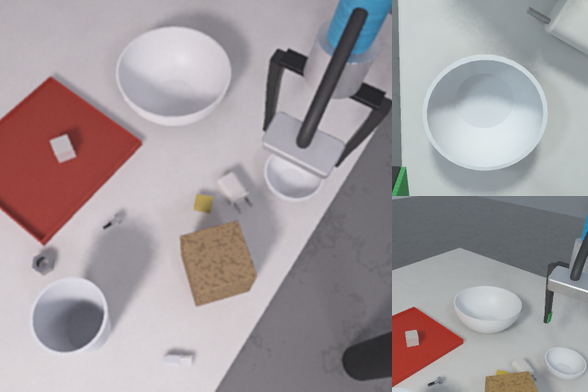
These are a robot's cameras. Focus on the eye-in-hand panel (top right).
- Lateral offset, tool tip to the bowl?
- 0.2 in left
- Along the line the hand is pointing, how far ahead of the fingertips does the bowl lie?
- approx. 4.0 in
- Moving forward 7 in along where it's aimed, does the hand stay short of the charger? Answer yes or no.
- no
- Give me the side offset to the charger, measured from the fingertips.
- 2.1 in right
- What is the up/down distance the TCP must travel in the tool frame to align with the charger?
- 2.3 in up
